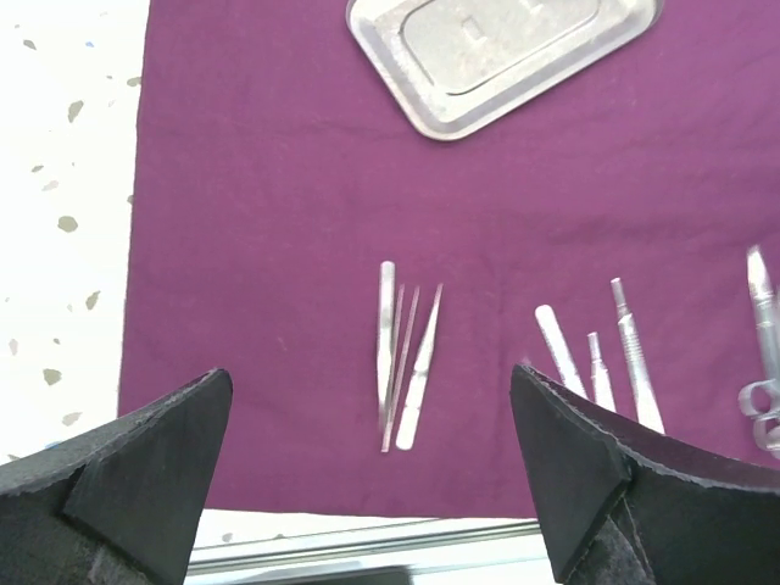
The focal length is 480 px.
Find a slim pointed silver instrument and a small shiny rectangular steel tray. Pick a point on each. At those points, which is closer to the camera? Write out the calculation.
Slim pointed silver instrument: pixel (407, 429), depth ~ 36.9 cm
Small shiny rectangular steel tray: pixel (458, 61), depth ~ 40.7 cm
Comparison: 36.9 < 40.7
Closer to the camera: slim pointed silver instrument
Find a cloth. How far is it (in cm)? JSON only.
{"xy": [285, 177], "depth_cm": 39.9}
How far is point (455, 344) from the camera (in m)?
0.377
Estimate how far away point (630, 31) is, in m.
0.405
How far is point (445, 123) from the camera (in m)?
0.399
